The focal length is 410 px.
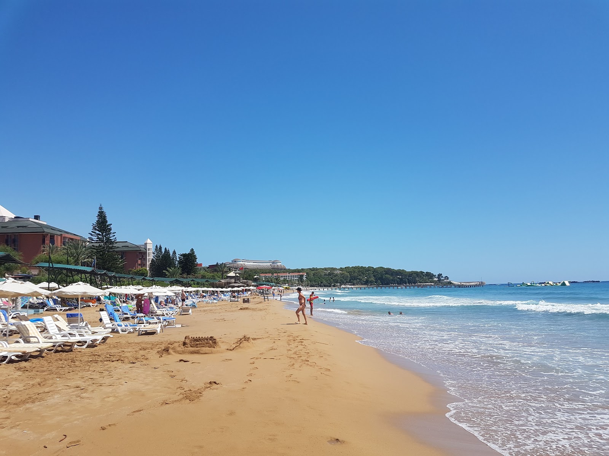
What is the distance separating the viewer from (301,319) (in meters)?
19.6

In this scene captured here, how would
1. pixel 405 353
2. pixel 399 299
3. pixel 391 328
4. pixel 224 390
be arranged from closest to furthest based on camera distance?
pixel 224 390 → pixel 405 353 → pixel 391 328 → pixel 399 299

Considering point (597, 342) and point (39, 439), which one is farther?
point (597, 342)

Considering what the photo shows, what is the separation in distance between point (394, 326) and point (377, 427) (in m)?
13.5

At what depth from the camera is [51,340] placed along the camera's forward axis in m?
8.96

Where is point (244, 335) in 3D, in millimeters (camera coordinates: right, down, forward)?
(-1662, 3000, 11320)

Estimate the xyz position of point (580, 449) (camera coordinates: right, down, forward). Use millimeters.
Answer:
(2968, 2386, 4367)

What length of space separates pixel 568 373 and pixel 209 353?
288 inches

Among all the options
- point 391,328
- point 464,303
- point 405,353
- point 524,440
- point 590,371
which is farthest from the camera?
point 464,303

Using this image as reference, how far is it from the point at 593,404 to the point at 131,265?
7177cm

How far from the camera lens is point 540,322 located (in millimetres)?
19062

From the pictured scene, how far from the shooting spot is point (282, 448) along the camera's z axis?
377cm

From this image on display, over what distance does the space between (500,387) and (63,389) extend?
22.6 feet

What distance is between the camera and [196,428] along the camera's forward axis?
13.6 feet

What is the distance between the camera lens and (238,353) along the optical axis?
28.6 ft

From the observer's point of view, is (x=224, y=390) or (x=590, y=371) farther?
(x=590, y=371)

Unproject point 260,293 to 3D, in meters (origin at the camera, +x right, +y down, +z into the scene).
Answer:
(-8.08, 11.89, 73.94)

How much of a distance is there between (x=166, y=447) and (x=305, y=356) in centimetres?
524

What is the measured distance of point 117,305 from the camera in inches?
886

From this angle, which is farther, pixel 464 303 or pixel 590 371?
pixel 464 303

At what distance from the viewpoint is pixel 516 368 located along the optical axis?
8.62m

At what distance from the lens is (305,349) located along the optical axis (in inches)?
377

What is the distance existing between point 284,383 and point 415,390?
231cm
